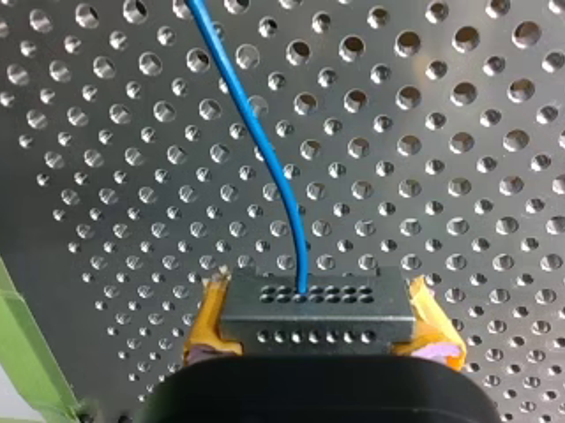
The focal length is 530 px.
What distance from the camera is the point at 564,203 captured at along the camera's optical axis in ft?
0.702

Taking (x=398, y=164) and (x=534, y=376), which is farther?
(x=534, y=376)

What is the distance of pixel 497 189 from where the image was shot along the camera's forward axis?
0.216m

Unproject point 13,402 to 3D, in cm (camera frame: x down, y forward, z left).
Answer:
(13.6, 38.4, 19.1)

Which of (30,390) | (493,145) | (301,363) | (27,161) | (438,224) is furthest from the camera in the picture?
(30,390)

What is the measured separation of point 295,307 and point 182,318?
0.647ft

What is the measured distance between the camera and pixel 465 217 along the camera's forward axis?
0.742ft

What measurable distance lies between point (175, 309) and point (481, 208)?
0.550 ft

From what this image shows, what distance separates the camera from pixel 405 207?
0.752 feet

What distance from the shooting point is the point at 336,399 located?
74mm

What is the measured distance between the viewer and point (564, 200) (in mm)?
213

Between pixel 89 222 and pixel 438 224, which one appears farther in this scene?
pixel 89 222

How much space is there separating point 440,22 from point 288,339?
0.432 ft

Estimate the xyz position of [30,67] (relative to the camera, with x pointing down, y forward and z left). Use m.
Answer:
(-0.059, 0.227, 0.104)

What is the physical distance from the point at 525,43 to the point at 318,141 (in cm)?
8.4

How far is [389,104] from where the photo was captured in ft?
0.675

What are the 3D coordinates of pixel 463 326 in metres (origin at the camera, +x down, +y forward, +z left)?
(0.058, 0.261, -0.090)

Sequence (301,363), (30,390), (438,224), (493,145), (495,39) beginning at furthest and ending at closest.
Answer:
(30,390) > (438,224) > (493,145) > (495,39) > (301,363)

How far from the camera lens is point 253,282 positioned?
12.0 centimetres

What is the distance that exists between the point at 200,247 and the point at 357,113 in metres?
0.105

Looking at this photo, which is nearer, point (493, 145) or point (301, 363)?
point (301, 363)

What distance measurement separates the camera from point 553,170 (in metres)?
0.207

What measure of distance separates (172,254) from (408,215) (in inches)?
4.71
